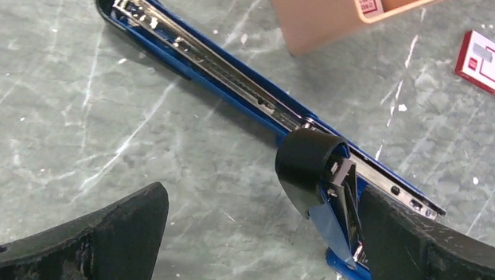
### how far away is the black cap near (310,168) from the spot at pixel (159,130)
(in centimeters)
The distance is about 11.0cm.

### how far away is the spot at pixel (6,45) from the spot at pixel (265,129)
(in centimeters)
The distance is about 15.9cm.

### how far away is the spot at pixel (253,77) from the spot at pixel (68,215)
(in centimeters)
The distance is about 14.0cm.

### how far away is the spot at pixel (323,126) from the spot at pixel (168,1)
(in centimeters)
The distance is about 12.8cm.

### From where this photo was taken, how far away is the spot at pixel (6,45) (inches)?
I'd say 8.0in.

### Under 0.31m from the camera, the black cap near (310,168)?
yes

